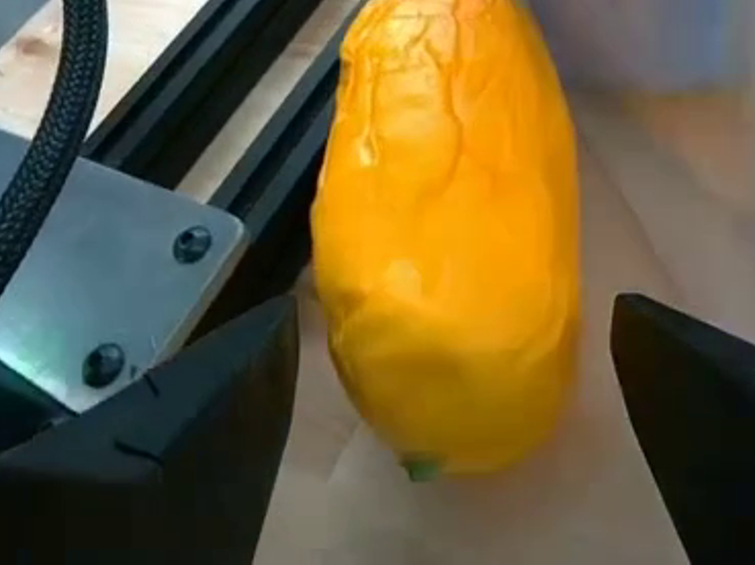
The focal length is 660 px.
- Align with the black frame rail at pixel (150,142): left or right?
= left
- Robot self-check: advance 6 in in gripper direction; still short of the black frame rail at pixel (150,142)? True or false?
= false
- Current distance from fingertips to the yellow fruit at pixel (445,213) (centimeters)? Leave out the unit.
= 1.8
